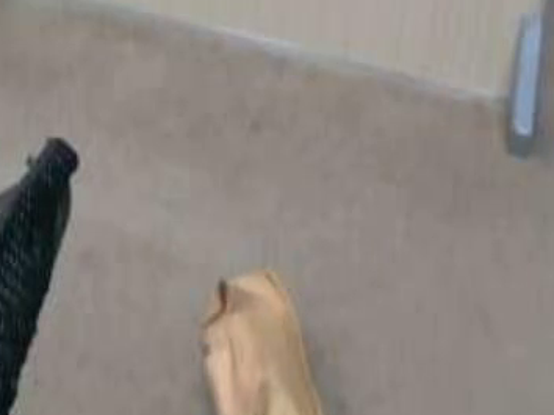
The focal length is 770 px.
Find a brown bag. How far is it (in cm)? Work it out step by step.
Position in the image: (265, 409)
Edge pixels: (215, 412), (316, 385)
Span in pixels = √((316 - 215)² + (412 - 385)²) = 105 px
Physical span ≈ 8.3 cm
Distance = focal length · physical span / span in pixels = 770 · 8.3 / 105 = 60.9 cm
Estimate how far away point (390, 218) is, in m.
0.930
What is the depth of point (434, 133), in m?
1.111
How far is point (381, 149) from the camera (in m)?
1.045
